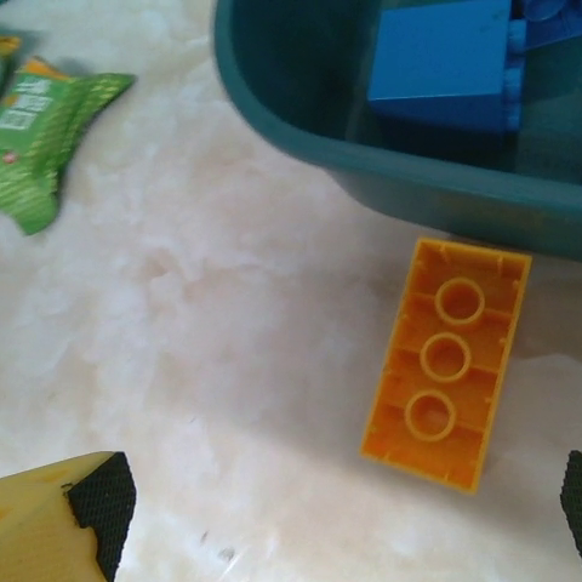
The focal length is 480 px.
Which edge of the photo, left or right, is the orange lego at 428,429 farther from?
Left
If this photo were placed immediately to the left of another photo, would the orange lego at 428,429 be closer to the join than to this photo's outer edge?
Yes
